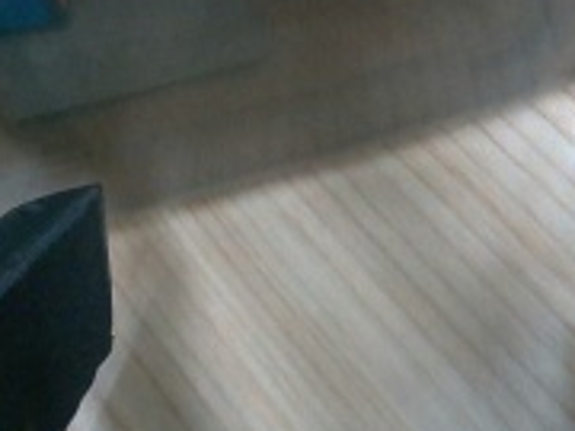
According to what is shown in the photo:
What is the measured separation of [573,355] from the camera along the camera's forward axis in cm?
10.9

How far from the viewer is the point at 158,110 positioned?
9.8 centimetres

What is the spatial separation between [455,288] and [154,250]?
51 millimetres

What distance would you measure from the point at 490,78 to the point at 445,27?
2.2 centimetres

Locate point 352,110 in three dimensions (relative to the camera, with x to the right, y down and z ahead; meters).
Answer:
(0.011, -0.018, 0.115)

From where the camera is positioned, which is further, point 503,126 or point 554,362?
point 503,126

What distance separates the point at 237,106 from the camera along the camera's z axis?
0.341 feet

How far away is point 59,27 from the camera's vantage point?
3.09 inches

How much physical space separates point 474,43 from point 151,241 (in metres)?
0.063

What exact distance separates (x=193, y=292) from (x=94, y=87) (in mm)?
40

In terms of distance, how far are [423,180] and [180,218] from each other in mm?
44

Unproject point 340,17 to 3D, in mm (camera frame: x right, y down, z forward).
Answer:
(7, -27, 93)

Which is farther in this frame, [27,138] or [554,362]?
[554,362]

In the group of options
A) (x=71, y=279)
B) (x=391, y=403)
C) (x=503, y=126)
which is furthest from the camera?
(x=503, y=126)

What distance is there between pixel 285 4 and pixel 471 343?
0.197 ft

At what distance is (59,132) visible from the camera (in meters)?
0.090

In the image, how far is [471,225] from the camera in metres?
0.120

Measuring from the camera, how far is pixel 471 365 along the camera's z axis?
109mm

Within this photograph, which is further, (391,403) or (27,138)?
(391,403)

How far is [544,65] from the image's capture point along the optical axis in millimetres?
122

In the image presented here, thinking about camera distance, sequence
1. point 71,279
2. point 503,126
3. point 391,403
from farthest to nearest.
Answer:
1. point 503,126
2. point 391,403
3. point 71,279

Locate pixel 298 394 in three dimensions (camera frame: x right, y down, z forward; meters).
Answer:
(0.002, 0.027, 0.107)

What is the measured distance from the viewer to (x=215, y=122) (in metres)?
0.106
